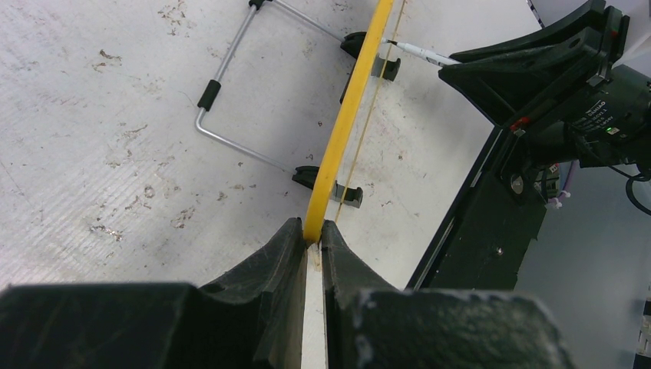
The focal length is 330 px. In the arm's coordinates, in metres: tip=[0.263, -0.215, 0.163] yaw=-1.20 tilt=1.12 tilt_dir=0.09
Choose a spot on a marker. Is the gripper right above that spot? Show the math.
Marker: pixel (427, 55)
Where the gripper would land: (228, 233)
Error right in the image ≈ 0.166 m
Error up in the image ≈ 0.174 m
Image right, in the arm's axes = (cos(yaw), sin(yaw)) = (cos(-1.20), sin(-1.20)) = (0.362, -0.932)
Image up, in the arm's axes = (-sin(yaw), cos(yaw)) = (0.932, 0.362)
Move = error right * image right + error up * image up = 0.166 * (0.362, -0.932) + 0.174 * (0.932, 0.362) = (0.222, -0.092) m
New position = tip + move = (0.263, -0.215) + (0.222, -0.092) = (0.485, -0.307) m
Distance to move = sqrt(0.222^2 + (-0.092)^2) = 0.240 m
Lined up (within 0.02 m)? 0.240 >= 0.02, so no
